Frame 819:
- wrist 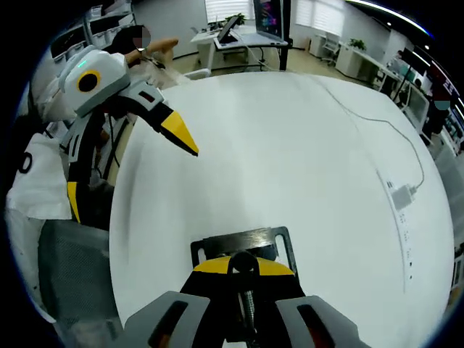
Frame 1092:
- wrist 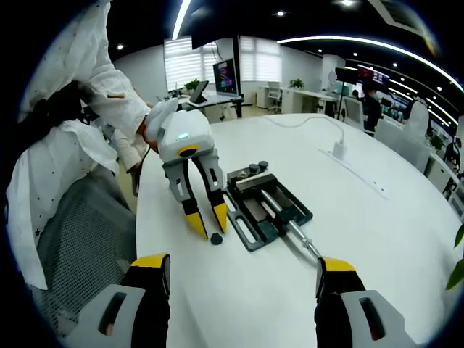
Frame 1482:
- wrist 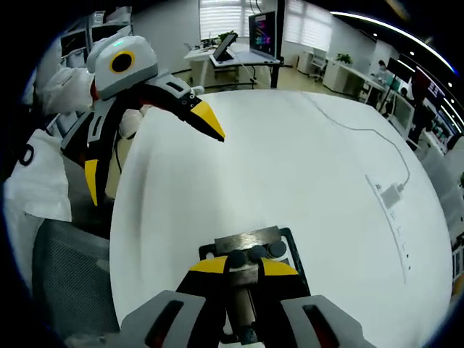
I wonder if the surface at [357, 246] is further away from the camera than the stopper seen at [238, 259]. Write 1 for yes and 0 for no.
1

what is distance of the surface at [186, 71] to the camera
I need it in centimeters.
The surface at [186, 71] is at a depth of 309.7 cm.

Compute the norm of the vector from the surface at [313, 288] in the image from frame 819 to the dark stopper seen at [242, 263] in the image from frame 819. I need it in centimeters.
The 3D distance between the surface at [313, 288] in the image from frame 819 and the dark stopper seen at [242, 263] in the image from frame 819 comes to 14.0 cm.

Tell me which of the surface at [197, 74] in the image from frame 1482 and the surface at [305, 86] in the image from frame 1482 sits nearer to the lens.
For the surface at [197, 74] in the image from frame 1482 versus the surface at [305, 86] in the image from frame 1482, closer to the camera is the surface at [197, 74] in the image from frame 1482.

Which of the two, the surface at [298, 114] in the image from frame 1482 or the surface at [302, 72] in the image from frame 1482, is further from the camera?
Of the surface at [298, 114] in the image from frame 1482 and the surface at [302, 72] in the image from frame 1482, the more distant from the viewpoint is the surface at [302, 72] in the image from frame 1482.

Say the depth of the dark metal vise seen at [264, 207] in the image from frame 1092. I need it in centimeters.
The depth at the dark metal vise seen at [264, 207] in the image from frame 1092 is 25.2 cm.

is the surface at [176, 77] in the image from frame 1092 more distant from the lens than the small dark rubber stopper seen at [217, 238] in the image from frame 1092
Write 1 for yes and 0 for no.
1

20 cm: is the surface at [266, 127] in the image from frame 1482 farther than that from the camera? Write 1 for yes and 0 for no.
1

